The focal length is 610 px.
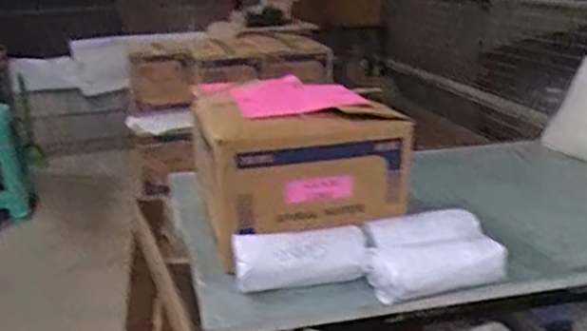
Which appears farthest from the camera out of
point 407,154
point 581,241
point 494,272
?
point 581,241

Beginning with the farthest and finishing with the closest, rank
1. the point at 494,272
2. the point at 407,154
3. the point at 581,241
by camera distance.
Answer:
the point at 581,241 > the point at 407,154 > the point at 494,272

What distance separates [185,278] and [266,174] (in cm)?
38.4

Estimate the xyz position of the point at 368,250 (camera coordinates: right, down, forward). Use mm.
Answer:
(158, 181, 1293)

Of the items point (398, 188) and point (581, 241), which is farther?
point (581, 241)

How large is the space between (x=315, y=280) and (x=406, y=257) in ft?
0.641

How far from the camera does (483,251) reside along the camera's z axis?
4.038 feet

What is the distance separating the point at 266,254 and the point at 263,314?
125 millimetres

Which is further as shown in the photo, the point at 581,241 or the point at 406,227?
the point at 581,241

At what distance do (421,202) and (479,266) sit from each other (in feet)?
2.568

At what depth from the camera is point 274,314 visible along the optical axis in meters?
1.268

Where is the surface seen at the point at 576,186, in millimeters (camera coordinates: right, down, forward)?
(968, 73, 2084)

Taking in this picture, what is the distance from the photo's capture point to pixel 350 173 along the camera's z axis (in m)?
1.400

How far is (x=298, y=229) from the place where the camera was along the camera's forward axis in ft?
4.492

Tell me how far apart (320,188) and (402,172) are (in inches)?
7.54

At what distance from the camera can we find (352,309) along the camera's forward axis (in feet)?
4.004

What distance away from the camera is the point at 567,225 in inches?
82.02

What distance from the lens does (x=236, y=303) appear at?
1280mm

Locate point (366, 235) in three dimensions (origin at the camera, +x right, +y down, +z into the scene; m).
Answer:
(0.157, 0.150, 1.312)

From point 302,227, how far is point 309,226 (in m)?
0.017

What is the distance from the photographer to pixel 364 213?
1419 millimetres

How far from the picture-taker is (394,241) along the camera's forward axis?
51.34 inches

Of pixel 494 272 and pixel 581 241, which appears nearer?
pixel 494 272
